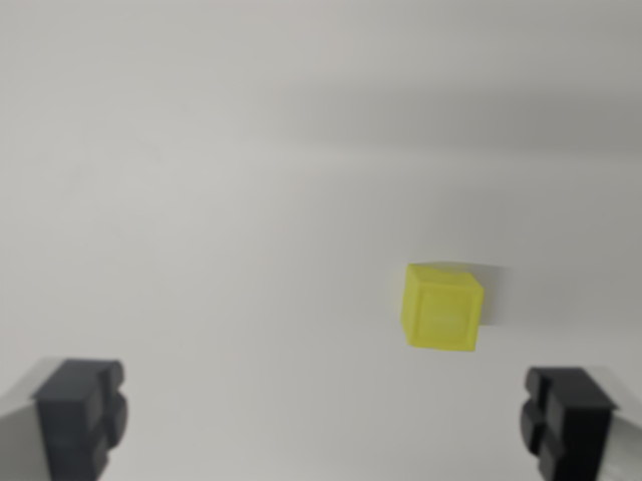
**Guess how far the small translucent yellow cube is from the lens.**
Looks like 408 millimetres.

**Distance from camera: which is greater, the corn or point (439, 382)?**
I'd need a view that shows the corn, and this one doesn't.

**What is the depth value of point (405, 222)?**
I'd estimate 443 millimetres.

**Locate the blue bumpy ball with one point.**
I can't answer that: there isn't a blue bumpy ball in the photo.

